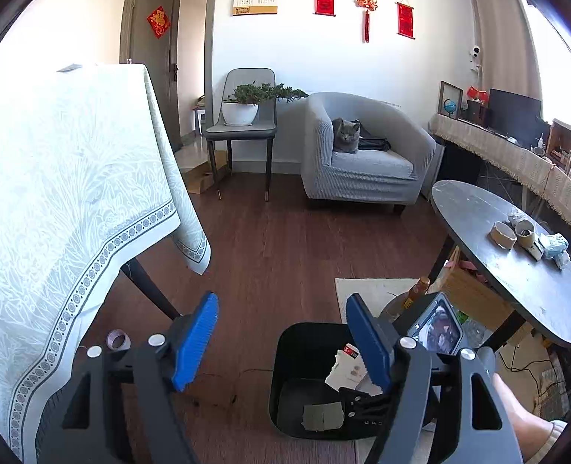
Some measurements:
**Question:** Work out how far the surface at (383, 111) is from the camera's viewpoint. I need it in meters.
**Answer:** 1.285 m

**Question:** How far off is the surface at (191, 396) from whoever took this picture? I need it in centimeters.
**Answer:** 47.0 cm

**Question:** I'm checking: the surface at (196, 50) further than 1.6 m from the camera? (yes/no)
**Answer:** Yes

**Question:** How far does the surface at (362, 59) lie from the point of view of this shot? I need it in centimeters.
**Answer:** 121.9 cm

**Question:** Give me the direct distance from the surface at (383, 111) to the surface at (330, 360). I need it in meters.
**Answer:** 1.491 m

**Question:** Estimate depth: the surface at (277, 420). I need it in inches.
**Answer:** 16.5 in

